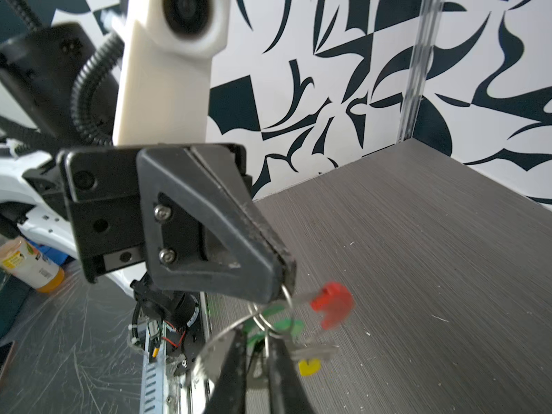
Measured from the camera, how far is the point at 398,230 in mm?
529

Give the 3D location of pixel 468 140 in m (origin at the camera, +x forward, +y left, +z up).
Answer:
(0.645, -0.495, 0.162)

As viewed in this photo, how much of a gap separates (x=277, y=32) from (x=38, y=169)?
0.508 m

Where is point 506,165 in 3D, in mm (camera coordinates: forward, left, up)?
(584, -532, 90)

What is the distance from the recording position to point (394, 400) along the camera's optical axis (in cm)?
33.2

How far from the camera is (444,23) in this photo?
0.611m

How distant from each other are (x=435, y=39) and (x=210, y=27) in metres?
0.771

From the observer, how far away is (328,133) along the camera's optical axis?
2.379ft

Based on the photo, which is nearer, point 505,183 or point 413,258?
point 413,258

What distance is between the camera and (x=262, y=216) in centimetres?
9.1

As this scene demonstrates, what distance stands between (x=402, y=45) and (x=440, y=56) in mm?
100

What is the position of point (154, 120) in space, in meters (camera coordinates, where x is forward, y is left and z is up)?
(0.116, 0.064, 0.042)

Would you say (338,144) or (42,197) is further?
(338,144)

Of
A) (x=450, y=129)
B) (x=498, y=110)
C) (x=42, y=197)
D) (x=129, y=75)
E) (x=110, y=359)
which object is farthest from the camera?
(x=450, y=129)

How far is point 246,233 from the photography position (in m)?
0.080

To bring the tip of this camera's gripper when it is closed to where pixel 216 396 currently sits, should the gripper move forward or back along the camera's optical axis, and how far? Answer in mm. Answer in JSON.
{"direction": "back", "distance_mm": 32}

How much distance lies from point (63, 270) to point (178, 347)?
0.458 meters

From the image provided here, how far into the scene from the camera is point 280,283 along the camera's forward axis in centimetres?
7.6

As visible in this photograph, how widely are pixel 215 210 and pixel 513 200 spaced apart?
702 millimetres

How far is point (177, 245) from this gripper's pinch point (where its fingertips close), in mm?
55

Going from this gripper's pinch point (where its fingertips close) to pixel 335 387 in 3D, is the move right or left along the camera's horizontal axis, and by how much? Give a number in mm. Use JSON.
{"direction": "right", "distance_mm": 96}

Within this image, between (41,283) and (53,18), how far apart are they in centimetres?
54.7

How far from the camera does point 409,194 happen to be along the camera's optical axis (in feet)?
1.973

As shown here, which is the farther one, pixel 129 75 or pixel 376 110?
pixel 376 110

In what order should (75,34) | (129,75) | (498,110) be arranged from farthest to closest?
1. (498,110)
2. (75,34)
3. (129,75)

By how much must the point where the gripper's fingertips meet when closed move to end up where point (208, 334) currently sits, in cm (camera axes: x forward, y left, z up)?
(33.2, 12.0, -17.3)

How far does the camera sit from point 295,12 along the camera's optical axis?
0.517 meters
